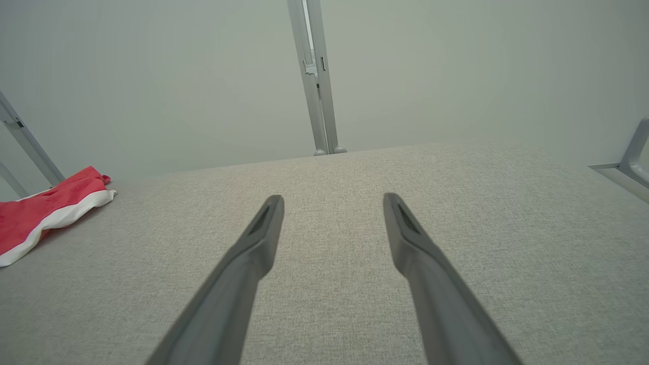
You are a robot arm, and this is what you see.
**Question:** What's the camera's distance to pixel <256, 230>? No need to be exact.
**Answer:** 88 mm

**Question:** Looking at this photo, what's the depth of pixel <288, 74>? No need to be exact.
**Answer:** 688 mm

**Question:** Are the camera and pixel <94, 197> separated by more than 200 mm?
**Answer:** Yes

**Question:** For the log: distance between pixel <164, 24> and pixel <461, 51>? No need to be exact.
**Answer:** 775 mm

